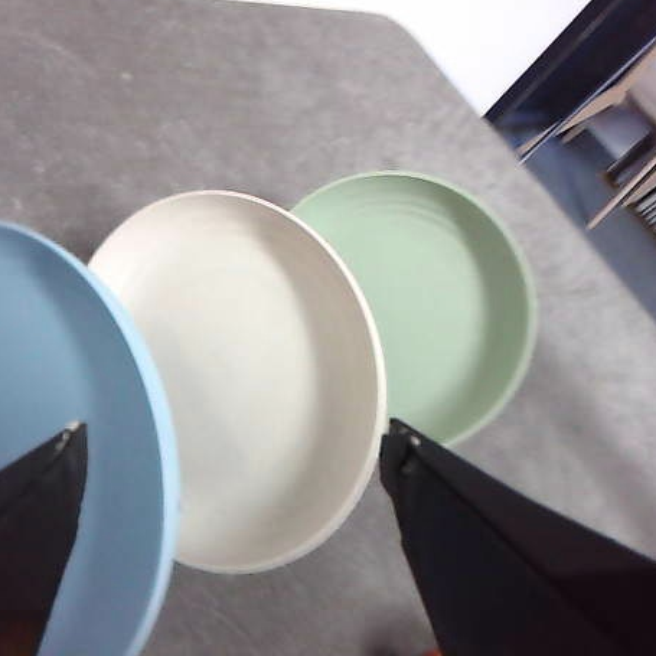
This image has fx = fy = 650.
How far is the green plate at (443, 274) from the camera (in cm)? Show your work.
Physical size ~ 17.9 cm
Opposite edges: (379, 173), (494, 414)
Apparent size = sqrt((494 - 379)**2 + (414 - 173)**2) = 267 px
Distance from the camera = focal length * physical size / apparent size = 650 * 17.9 / 267 = 43.6 cm
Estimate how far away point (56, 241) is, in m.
0.49
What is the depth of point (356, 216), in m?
0.48
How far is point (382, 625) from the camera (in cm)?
43.8
